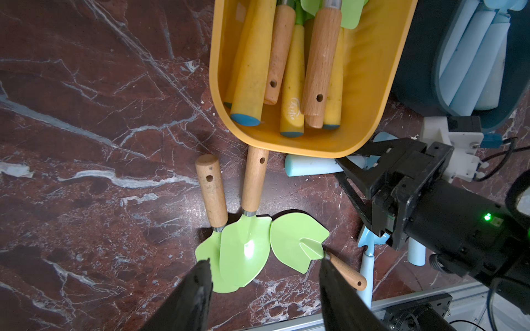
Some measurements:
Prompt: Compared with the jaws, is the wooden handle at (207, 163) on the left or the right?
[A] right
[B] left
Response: [B]

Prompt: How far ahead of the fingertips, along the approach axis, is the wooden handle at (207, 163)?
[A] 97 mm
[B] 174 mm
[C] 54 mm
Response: [A]

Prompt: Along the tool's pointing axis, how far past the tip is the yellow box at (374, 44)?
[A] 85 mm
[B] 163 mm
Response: [B]

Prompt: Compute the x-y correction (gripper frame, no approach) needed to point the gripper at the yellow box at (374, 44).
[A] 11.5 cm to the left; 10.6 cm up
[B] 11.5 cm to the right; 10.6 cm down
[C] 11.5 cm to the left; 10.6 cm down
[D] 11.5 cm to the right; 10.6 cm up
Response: [D]

